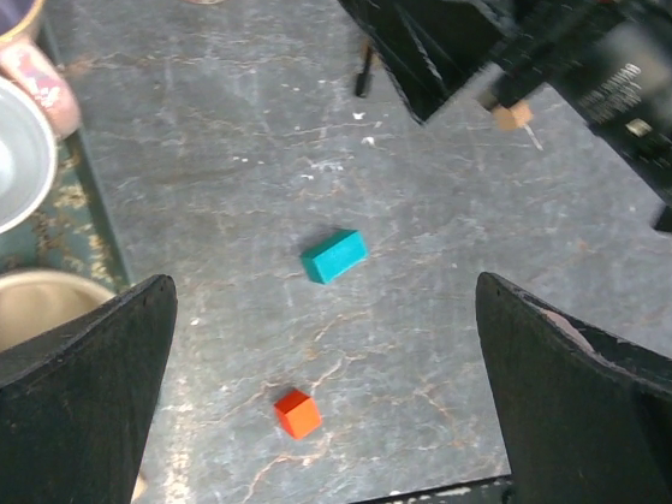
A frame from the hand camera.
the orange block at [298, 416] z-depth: 415 millimeters
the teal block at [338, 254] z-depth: 434 millimeters
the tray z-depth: 347 millimeters
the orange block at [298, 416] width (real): 31 millimeters
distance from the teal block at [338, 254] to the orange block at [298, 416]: 134 millimeters
